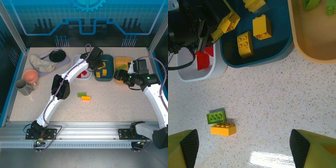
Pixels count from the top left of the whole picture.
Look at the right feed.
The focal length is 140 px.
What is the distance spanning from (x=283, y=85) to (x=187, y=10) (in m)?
0.227

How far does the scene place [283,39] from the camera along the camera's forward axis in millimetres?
306

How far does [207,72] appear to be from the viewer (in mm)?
415

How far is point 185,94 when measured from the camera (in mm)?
474

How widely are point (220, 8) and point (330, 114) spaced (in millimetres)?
271

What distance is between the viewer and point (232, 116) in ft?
1.213

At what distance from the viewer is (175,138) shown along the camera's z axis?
7.2cm

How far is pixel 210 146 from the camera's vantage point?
404mm

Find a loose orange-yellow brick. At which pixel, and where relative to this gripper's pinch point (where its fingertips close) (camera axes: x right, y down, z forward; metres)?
(223, 130), offset (-0.068, 0.083, 0.250)

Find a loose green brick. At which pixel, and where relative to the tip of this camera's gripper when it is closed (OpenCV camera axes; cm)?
(216, 117), offset (-9.5, 5.9, 28.9)

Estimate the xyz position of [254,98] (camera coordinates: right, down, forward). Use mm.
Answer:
(5, 37, 339)

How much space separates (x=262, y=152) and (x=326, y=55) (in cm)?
25.0

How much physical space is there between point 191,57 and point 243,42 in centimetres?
19.5

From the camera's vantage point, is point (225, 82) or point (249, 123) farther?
point (225, 82)

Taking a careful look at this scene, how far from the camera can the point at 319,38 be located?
0.888 ft

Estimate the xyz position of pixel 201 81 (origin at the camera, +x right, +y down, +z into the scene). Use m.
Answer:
(-0.163, -0.008, 0.435)

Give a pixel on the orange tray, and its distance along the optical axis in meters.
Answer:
(311, 49), 0.276 meters

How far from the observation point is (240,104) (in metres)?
0.358

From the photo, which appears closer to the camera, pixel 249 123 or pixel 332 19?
pixel 332 19

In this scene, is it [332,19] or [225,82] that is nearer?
[332,19]
